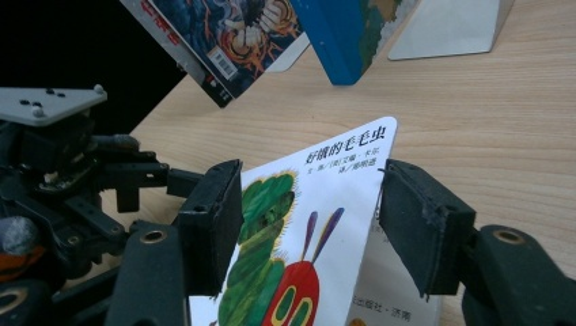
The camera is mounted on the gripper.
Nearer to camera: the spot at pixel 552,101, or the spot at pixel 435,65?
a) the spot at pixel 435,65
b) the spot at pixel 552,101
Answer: b)
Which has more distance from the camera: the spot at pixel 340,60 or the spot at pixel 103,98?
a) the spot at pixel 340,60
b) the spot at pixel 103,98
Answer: a)
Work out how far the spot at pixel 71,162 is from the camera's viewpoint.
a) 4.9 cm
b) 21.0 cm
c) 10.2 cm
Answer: b)
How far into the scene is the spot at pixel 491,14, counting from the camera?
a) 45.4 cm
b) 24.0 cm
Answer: b)
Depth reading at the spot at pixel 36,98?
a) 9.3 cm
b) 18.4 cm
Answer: b)
